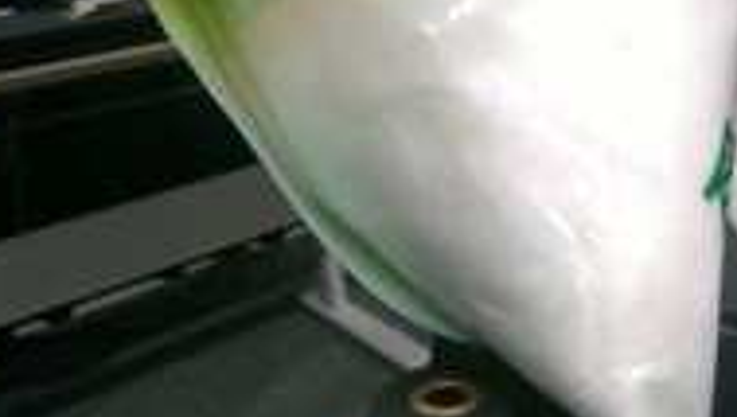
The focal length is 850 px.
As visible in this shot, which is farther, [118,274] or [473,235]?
[118,274]

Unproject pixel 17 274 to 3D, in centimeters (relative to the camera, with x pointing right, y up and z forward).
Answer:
(-60.0, -11.8, 159.7)

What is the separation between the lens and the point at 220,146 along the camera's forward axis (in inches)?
72.79

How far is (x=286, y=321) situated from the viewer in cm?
200.2

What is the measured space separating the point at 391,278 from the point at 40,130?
170.5 cm

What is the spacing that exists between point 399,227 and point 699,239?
0.089 feet

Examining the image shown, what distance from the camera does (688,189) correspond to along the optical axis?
72 mm

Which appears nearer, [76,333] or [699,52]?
[699,52]

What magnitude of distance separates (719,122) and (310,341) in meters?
1.85

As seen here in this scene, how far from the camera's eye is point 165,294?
2198 millimetres

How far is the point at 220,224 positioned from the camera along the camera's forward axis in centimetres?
176.1

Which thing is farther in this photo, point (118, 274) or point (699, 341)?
point (118, 274)

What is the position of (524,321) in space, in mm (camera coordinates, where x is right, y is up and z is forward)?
(14, -10, 72)

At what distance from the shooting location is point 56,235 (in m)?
1.61

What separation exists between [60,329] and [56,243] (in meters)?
0.52

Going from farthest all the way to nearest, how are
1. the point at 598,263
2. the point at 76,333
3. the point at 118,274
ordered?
the point at 76,333 → the point at 118,274 → the point at 598,263

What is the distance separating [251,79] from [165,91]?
1.74 metres

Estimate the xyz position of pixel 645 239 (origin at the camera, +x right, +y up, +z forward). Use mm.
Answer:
(24, -3, 71)

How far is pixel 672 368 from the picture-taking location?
0.07 meters

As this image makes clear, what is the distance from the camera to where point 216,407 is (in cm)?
172.2

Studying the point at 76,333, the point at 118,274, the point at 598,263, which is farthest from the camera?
the point at 76,333

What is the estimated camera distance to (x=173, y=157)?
1.81m
